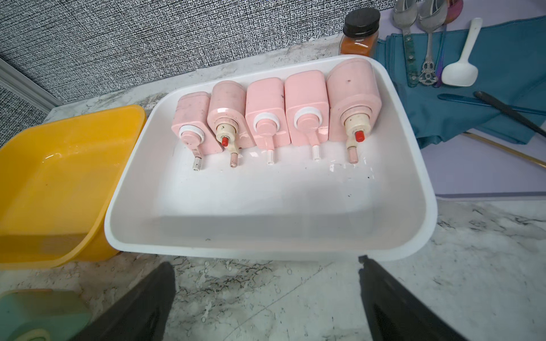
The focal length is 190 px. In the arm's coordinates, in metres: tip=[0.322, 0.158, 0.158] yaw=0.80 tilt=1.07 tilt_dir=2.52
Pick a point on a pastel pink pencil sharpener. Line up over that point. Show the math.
Pastel pink pencil sharpener: at (190, 127)
Spot straight below the gripper: (299, 289)
Offset right in the picture ≈ -0.132 m
Offset up in the picture ≈ 0.185 m
Picture right, in the arm's axes = (cos(yaw), sin(yaw)) = (cos(0.80), sin(0.80)) = (0.697, 0.717)
Picture up, in the arm's axes = (-sin(yaw), cos(yaw)) = (-0.717, 0.697)
Move = offset right · picture right + offset up · picture up = -0.132 · (0.697, 0.717) + 0.185 · (-0.717, 0.697) = (-0.225, 0.034) m
Target = tip + move = (0.322, 0.158) + (-0.225, 0.034) = (0.097, 0.192) m
Length of the move = √((-0.225)² + 0.034²) = 0.228 m
Lined up before moving (within 0.02 m)? 0.228 ≥ 0.02, so no
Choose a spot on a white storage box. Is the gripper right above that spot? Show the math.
White storage box: at (300, 209)
Spot straight below the gripper: (299, 289)
Offset right in the picture ≈ 0.010 m
Offset up in the picture ≈ 0.086 m
Picture right, in the arm's axes = (cos(yaw), sin(yaw)) = (cos(0.80), sin(0.80)) = (0.697, 0.717)
Picture up, in the arm's axes = (-sin(yaw), cos(yaw)) = (-0.717, 0.697)
Move = offset right · picture right + offset up · picture up = 0.010 · (0.697, 0.717) + 0.086 · (-0.717, 0.697) = (-0.055, 0.067) m
Target = tip + move = (0.322, 0.158) + (-0.055, 0.067) = (0.267, 0.225) m
Length of the move = √((-0.055)² + 0.067²) = 0.087 m
Lined up (within 0.02 m)? 0.087 ≥ 0.02, so no
